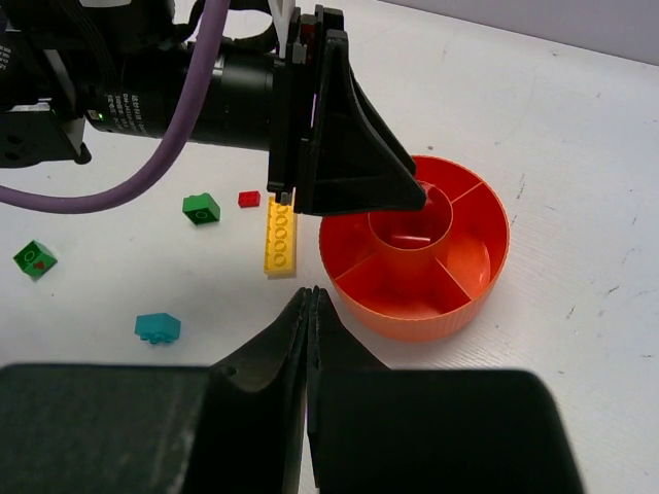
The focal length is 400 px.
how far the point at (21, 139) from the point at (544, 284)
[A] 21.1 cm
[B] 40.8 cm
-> [B]
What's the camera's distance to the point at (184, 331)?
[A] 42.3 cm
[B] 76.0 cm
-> [A]
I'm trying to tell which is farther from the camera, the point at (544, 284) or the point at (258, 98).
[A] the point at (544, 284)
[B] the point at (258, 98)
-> [A]
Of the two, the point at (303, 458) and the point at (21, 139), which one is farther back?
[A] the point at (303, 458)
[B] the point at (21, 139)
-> [B]
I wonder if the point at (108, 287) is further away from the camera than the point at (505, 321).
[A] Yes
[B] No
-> [A]
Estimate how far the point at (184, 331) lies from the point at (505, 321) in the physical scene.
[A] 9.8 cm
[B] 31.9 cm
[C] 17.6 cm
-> [B]
